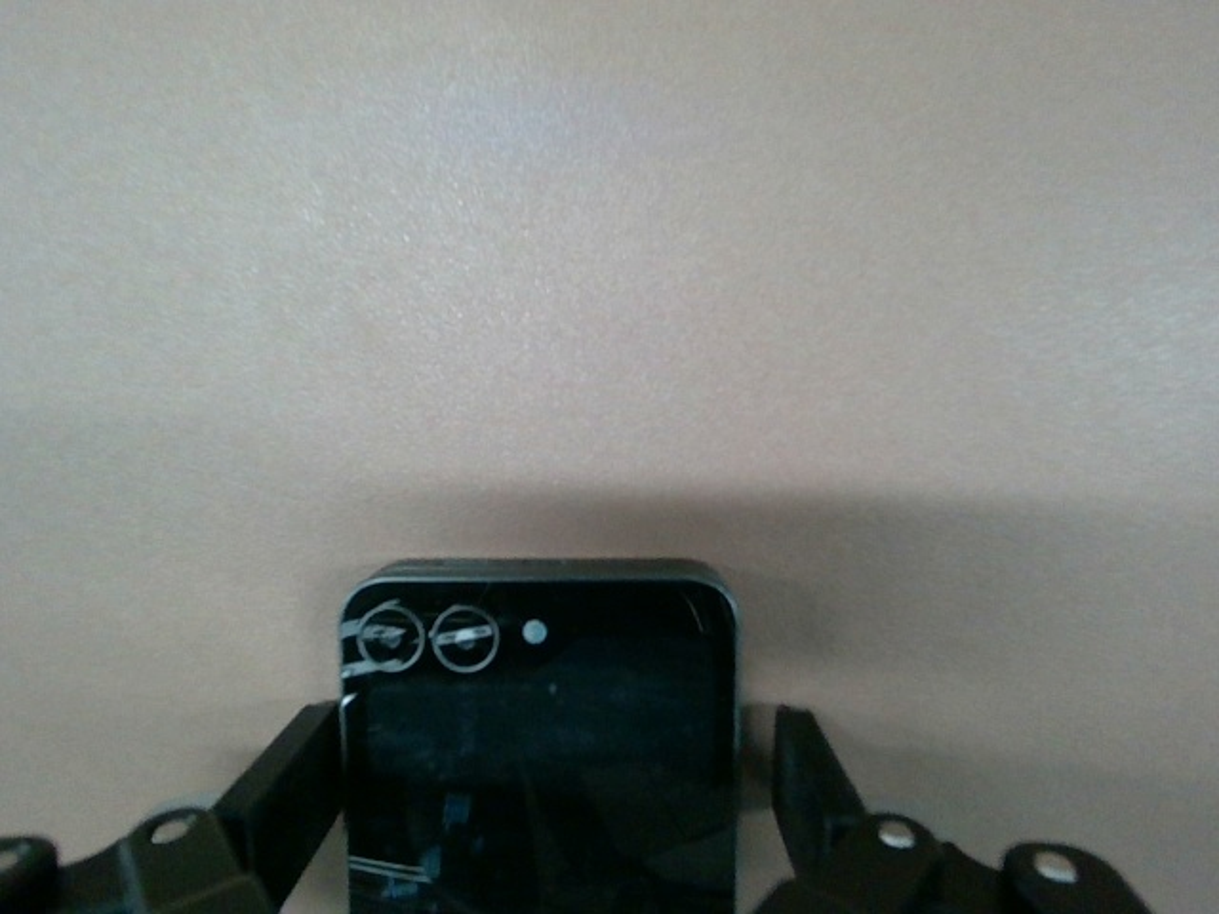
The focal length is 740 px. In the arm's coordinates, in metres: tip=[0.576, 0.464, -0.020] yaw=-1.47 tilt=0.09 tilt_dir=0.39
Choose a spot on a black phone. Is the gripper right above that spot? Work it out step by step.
Black phone: at (543, 722)
Going straight down, the gripper lands at: (565, 728)
Error right in the picture ~ -0.001 m
Error up in the picture ~ 0.014 m
Picture right, in the arm's axes = (cos(yaw), sin(yaw)) = (cos(-1.47), sin(-1.47)) = (0.101, -0.995)
Picture up, in the arm's axes = (-sin(yaw), cos(yaw)) = (0.995, 0.101)
Move = error right * picture right + error up * picture up = -0.001 * (0.101, -0.995) + 0.014 * (0.995, 0.101) = (0.014, 0.002) m
New position = tip + move = (0.576, 0.464) + (0.014, 0.002) = (0.590, 0.466) m
Distance to move = sqrt(0.014**2 + 0.002**2) = 0.014 m
Lined up (within 0.02 m)? 0.014 < 0.02, so yes
